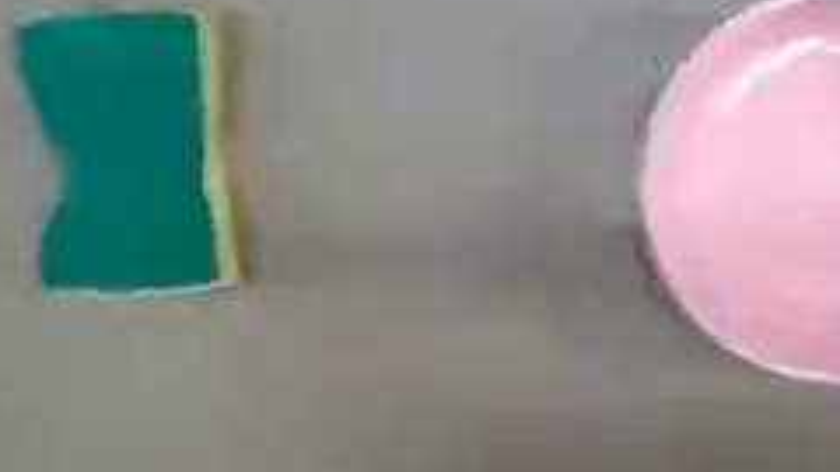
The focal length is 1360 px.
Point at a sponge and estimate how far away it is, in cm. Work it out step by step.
Location: (131, 152)
Opposite edges: (119, 11), (138, 290)
Size in pixels = √((138 − 119)² + (290 − 11)²) = 280 px
Physical size ≈ 10.1 cm
Depth = focal length × physical size / size in pixels = 1360 × 10.1 / 280 = 49.1 cm
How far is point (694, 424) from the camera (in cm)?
53.0
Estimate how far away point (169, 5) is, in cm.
50.4
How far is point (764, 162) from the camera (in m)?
0.496
